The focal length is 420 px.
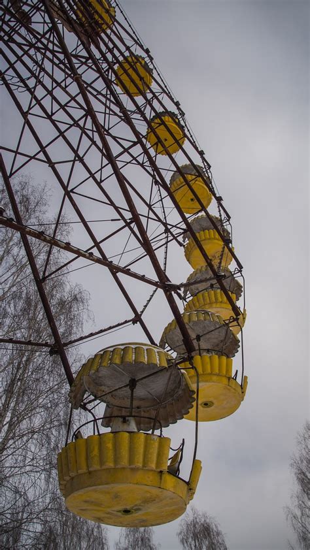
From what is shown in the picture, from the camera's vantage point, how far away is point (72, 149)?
11.2m

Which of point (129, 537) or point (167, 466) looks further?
point (129, 537)

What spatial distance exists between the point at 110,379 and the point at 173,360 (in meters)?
1.33

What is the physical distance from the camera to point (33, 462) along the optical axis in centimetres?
1014

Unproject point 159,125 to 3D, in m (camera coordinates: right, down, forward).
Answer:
(0.15, -5.44, 15.28)

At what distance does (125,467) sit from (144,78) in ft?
53.0

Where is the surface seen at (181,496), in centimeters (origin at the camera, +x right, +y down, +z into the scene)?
(35, 292, 552)

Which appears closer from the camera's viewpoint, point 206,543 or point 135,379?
point 135,379

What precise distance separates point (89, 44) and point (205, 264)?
9.10m

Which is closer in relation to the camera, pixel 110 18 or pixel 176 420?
pixel 176 420

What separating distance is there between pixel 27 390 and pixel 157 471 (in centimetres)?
665

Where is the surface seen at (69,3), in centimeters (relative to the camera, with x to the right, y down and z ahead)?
(-254, -809, 1250)

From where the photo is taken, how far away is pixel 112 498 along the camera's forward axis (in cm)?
548

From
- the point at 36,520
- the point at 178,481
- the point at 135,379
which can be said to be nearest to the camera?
the point at 178,481

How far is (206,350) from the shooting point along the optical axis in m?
10.7

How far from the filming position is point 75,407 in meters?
7.19

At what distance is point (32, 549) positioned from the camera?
10.2 metres

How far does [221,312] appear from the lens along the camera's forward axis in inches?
525

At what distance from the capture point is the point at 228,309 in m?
13.3

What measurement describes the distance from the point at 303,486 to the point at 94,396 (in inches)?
829

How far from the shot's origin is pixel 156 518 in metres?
6.12

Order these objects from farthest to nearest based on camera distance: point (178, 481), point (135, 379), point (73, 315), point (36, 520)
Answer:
point (73, 315) > point (36, 520) > point (135, 379) > point (178, 481)

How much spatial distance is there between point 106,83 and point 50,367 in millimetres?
7764
